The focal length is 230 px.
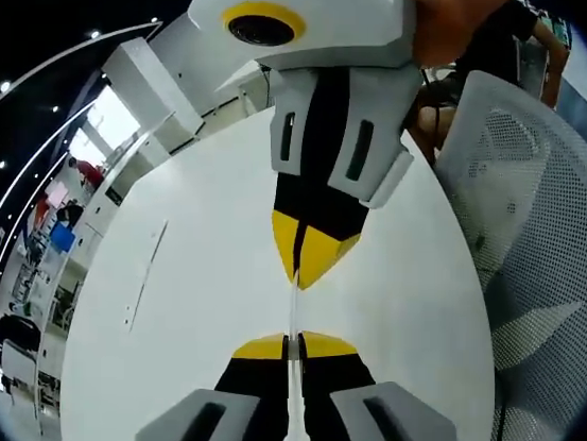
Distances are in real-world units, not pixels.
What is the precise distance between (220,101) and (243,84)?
2429 mm

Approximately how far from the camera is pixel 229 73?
354.2 cm

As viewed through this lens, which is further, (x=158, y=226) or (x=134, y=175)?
(x=134, y=175)

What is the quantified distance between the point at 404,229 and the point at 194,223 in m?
0.399

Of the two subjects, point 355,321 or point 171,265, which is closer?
point 355,321

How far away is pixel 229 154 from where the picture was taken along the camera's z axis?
0.590 metres

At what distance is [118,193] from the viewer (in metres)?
2.745

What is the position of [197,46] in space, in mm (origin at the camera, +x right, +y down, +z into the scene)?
(-1796, -3385, 3018)

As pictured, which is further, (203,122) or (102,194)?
(203,122)

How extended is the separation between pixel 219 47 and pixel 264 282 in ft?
15.039

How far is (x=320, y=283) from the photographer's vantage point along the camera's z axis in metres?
0.256

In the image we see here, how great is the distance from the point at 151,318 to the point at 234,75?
257.9 centimetres

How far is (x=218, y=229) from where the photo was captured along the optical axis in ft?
1.313

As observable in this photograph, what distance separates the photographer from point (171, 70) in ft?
10.934

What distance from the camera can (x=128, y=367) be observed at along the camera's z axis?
0.271 metres

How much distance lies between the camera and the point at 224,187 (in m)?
0.484

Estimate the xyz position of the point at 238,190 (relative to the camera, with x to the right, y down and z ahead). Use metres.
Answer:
(-0.114, -0.062, 0.450)
